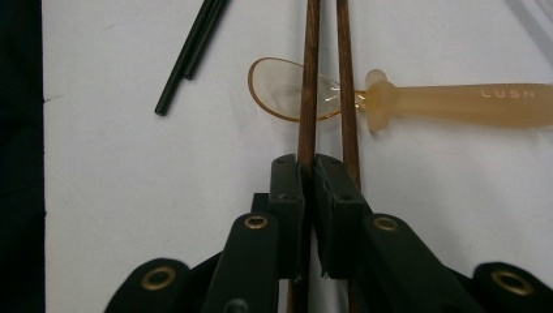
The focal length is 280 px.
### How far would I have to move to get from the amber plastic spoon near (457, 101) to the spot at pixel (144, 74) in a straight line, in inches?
The distance is about 5.3 inches.

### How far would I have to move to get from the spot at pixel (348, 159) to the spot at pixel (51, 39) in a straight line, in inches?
The distance is about 5.9 inches.

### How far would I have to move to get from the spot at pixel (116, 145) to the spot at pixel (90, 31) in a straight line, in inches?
The distance is about 2.5 inches.

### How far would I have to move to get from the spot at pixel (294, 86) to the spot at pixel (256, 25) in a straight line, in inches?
The distance is about 1.6 inches.

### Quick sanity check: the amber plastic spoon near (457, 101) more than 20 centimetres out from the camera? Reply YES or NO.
NO

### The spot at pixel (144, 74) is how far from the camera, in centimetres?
Around 12.9 centimetres.

